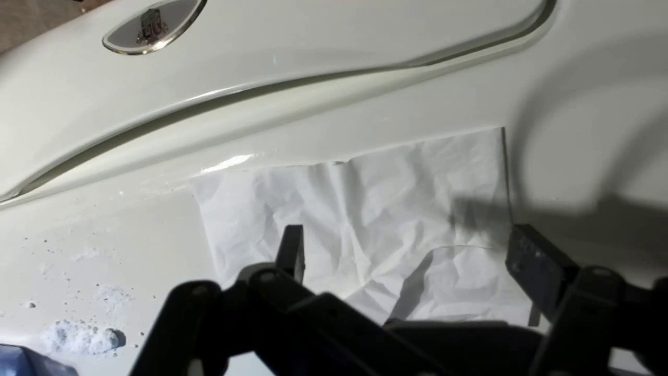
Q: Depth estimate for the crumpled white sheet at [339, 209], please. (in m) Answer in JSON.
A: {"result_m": 0.259}
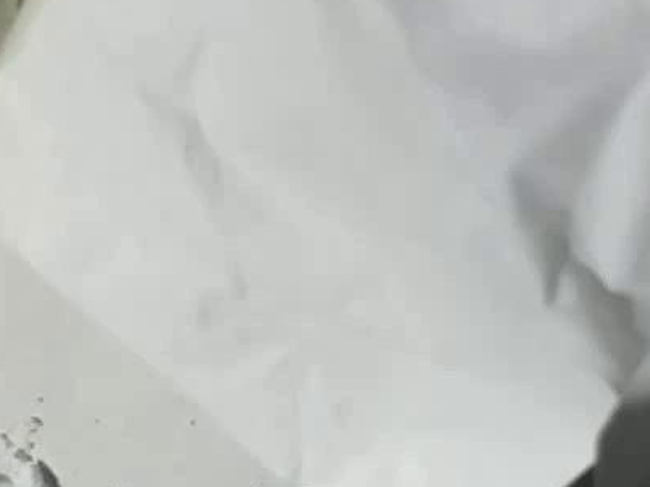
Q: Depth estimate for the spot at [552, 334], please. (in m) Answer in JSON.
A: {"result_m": 0.174}
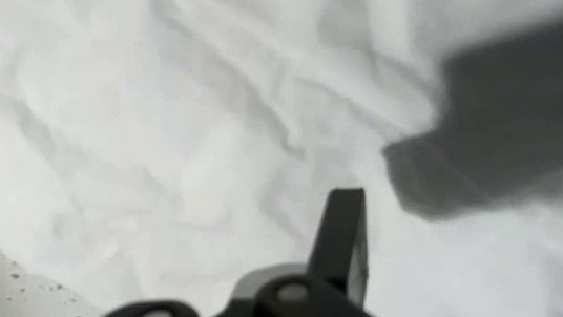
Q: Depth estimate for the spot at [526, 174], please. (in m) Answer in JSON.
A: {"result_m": 0.163}
